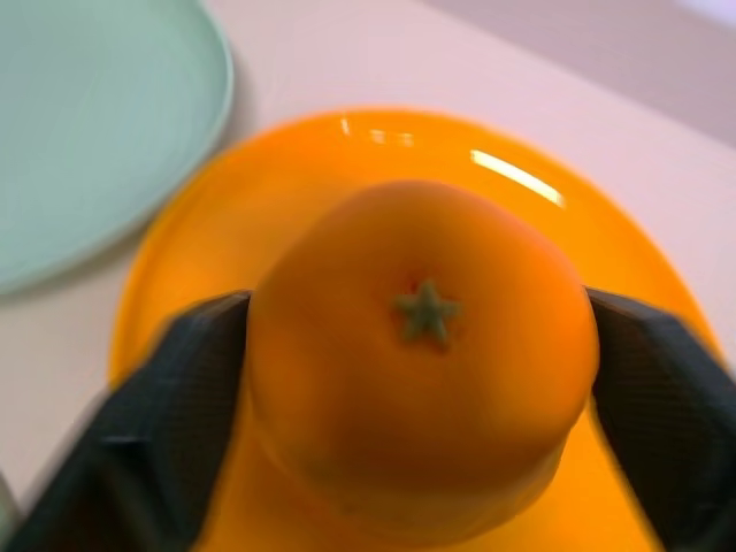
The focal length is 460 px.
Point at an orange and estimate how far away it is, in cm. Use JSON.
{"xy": [422, 353], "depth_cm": 7.3}
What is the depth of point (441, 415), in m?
0.069
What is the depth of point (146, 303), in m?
0.140
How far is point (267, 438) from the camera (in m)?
0.082
